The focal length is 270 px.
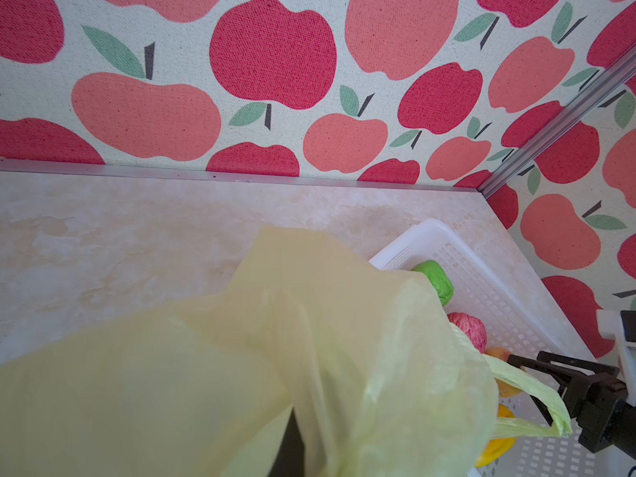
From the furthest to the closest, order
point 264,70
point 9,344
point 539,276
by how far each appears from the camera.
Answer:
1. point 539,276
2. point 264,70
3. point 9,344

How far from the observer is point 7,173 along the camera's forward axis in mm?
349

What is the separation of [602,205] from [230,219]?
80.6 centimetres

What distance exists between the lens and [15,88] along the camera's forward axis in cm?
31.7

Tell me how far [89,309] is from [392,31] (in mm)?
535

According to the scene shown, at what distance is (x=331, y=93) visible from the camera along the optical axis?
1.469 feet

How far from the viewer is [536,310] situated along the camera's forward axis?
0.59m

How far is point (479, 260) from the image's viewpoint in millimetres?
438

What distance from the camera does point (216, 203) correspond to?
0.44 metres

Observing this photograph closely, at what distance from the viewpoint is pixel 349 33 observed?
38.3cm

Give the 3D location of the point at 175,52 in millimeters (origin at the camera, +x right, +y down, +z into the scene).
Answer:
(-184, -225, 337)

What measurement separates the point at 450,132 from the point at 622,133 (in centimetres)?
35.3

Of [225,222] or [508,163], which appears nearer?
[225,222]

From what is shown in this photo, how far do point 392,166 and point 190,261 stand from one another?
48.4 centimetres

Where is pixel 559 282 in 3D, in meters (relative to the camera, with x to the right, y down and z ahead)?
(0.612, 0.102, 0.686)

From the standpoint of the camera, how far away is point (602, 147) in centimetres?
60.1

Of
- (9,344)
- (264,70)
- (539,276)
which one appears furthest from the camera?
(539,276)

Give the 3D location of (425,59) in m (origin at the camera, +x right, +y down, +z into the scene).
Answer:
(0.182, -0.285, 0.450)

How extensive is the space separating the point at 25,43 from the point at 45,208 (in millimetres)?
178

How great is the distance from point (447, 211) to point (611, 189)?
0.34 meters

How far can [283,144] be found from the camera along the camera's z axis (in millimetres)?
499

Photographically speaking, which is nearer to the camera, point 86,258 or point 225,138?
point 86,258
